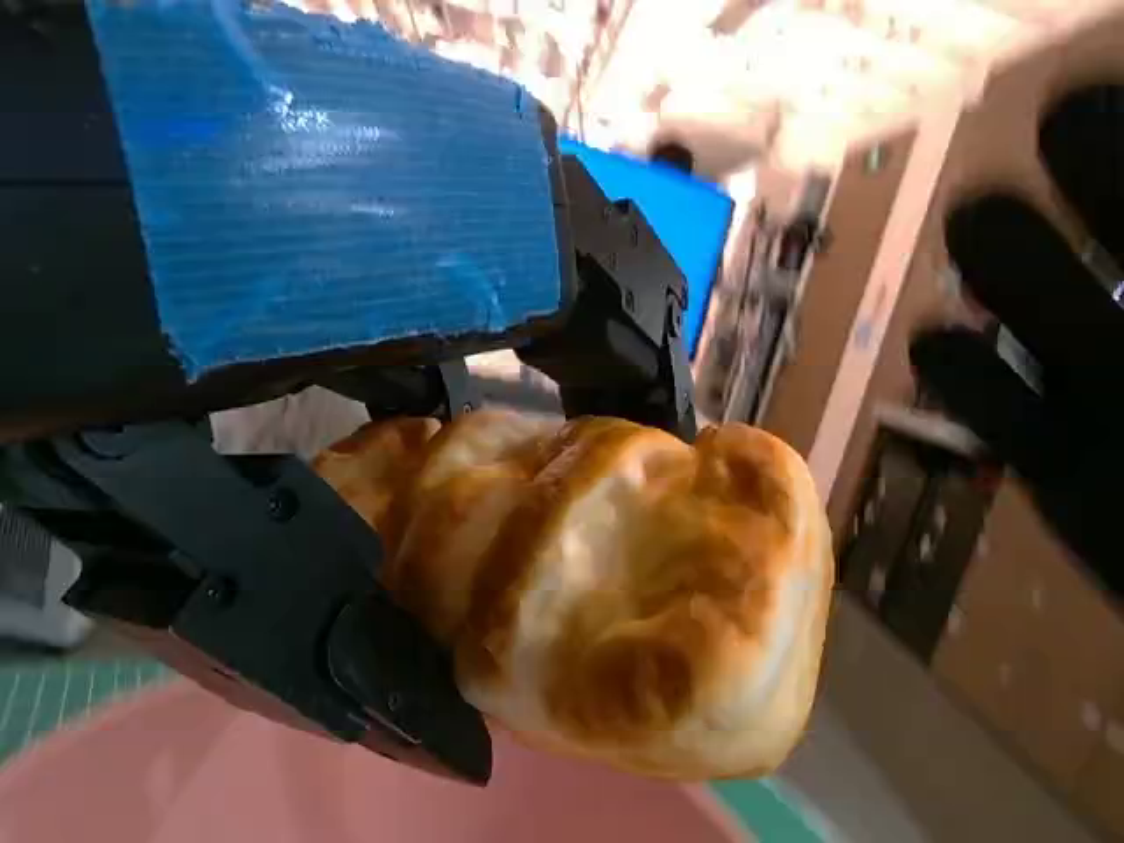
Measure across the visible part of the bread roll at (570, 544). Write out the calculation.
Physical span: about 4.8 cm
Endpoints: (558, 748), (579, 419)
Span in the image = sqrt((579 - 558)^2 + (748 - 419)^2) = 330 px
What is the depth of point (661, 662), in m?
0.081
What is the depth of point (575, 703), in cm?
8.6
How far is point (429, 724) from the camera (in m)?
0.089
